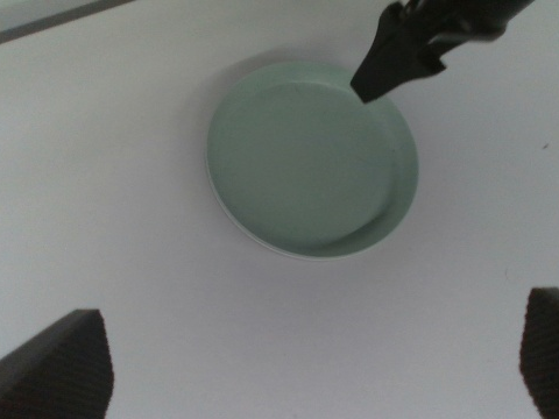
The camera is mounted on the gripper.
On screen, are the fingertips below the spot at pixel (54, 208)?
Yes.
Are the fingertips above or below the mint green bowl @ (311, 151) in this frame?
In the frame, the fingertips are below the mint green bowl @ (311, 151).
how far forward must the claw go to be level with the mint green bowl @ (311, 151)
367 mm along the approach axis.
